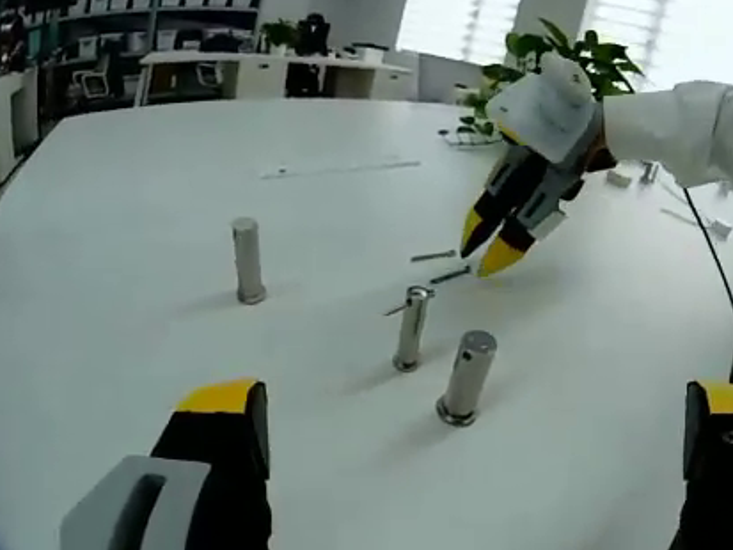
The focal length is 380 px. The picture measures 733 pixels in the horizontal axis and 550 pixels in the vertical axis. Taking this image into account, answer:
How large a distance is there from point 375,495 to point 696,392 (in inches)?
6.27

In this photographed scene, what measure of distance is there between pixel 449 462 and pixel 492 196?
9.28 inches

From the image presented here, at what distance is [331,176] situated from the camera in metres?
0.54

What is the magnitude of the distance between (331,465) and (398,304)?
6.16 inches

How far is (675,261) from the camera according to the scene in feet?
1.41

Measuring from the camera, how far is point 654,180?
2.811 ft

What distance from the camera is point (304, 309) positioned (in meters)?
0.30

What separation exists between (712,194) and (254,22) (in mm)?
5139

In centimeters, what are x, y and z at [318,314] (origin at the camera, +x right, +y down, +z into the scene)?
(-3.8, 3.1, 29.4)

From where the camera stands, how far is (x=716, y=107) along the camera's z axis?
0.17 m

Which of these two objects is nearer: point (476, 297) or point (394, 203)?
point (476, 297)

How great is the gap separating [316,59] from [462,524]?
3381 millimetres

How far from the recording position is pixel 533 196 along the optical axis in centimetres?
28.5

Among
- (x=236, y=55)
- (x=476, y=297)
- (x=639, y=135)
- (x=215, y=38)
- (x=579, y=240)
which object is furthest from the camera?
(x=215, y=38)

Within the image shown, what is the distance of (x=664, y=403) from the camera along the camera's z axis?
8.55 inches

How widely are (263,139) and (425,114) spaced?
0.64 m

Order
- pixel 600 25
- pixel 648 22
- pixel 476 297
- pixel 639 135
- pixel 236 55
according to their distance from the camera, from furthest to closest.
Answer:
pixel 236 55 > pixel 600 25 > pixel 648 22 > pixel 476 297 > pixel 639 135

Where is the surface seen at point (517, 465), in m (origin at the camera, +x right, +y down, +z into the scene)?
(0.080, 0.117, 0.191)

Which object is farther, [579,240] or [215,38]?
[215,38]

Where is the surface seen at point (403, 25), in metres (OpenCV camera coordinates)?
(0.267, -2.786, 3.575)

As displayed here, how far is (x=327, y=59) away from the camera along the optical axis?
2.90 metres

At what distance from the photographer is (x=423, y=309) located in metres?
0.23

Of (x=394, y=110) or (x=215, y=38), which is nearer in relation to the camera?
(x=394, y=110)
